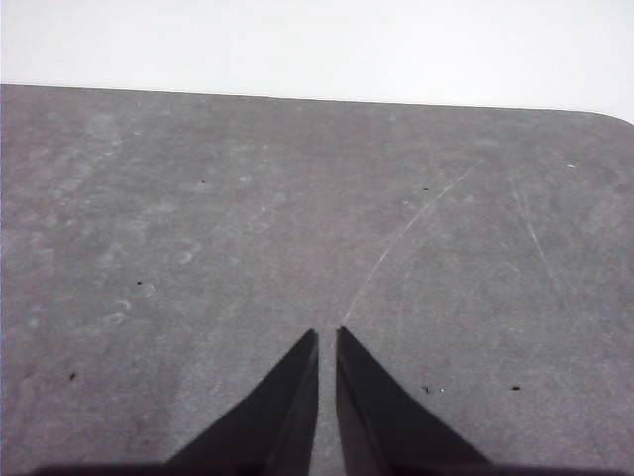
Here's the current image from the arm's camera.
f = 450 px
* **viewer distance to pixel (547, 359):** 285 mm.
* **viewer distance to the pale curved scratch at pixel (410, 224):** 411 mm.
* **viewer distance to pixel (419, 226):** 409 mm.
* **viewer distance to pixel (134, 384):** 248 mm.
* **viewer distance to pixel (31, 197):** 406 mm.
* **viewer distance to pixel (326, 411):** 244 mm.
